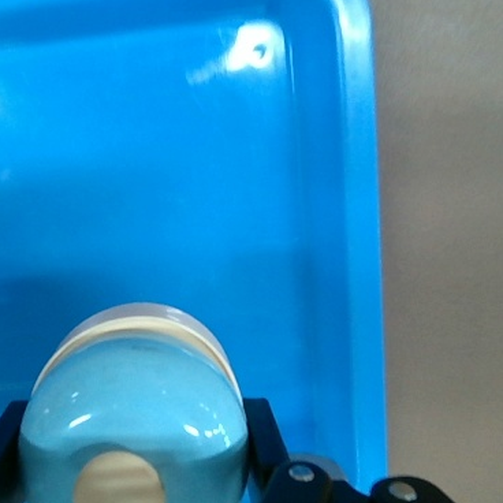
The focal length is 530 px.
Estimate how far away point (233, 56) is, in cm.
22.1
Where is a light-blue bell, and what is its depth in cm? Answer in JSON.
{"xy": [136, 425], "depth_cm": 11.6}
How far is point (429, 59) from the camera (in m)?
0.224
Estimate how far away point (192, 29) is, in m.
0.218
